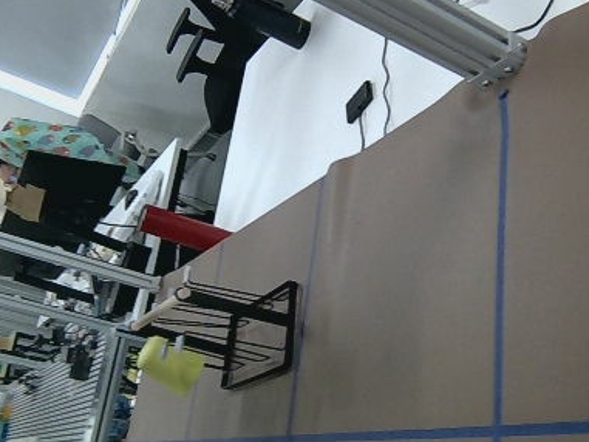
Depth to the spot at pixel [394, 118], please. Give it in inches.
46.3in.
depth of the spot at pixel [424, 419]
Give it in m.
0.711m.
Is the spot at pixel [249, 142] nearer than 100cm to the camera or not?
No.
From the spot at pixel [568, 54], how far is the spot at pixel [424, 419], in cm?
38.5cm.
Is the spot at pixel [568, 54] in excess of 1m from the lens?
No.
